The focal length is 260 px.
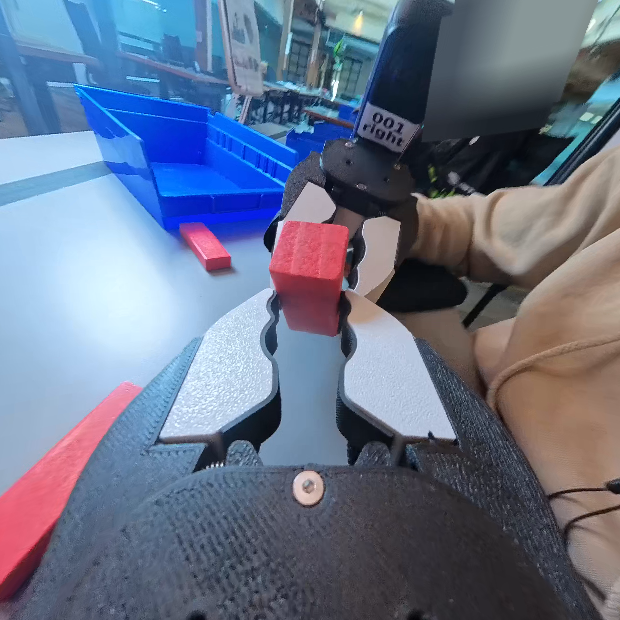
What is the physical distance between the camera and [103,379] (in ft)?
0.58

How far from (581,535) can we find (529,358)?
0.11 meters

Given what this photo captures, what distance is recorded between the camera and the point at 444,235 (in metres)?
0.36

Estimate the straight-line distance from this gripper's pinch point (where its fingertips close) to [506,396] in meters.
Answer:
0.18

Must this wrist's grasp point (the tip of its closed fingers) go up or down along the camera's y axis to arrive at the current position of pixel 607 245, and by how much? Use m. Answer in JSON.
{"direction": "up", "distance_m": 0.042}

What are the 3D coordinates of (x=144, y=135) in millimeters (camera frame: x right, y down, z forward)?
(-300, -315, 471)

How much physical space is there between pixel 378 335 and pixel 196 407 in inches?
2.49

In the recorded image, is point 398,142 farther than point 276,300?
Yes

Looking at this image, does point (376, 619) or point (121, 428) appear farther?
point (121, 428)

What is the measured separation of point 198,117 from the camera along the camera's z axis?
0.51 meters

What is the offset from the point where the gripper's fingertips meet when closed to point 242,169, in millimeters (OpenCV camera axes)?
(-124, -251, 337)

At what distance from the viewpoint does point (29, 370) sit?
0.565 ft

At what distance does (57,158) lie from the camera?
1.391 ft

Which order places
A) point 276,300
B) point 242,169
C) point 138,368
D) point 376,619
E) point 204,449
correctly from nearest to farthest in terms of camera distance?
point 376,619, point 204,449, point 276,300, point 138,368, point 242,169

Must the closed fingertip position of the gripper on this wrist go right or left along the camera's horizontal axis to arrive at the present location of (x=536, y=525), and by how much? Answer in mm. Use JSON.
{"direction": "right", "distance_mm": 42}

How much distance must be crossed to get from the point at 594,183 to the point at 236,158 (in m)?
0.50

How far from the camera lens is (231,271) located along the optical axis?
0.30 metres

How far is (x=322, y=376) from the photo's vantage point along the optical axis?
0.22 m

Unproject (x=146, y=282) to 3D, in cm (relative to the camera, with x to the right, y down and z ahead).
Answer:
(-16.3, -2.8, 25.9)

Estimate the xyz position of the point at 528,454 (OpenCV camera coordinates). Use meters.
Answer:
(0.151, 0.100, 0.179)

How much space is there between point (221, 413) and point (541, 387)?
0.767 ft

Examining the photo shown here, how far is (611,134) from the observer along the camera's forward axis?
51.3 cm

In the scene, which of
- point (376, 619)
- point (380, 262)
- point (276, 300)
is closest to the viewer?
point (376, 619)

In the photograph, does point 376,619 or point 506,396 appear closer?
point 376,619

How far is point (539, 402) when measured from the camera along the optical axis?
0.19 meters

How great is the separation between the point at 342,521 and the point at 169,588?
1.09 inches

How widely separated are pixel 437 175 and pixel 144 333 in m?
0.95
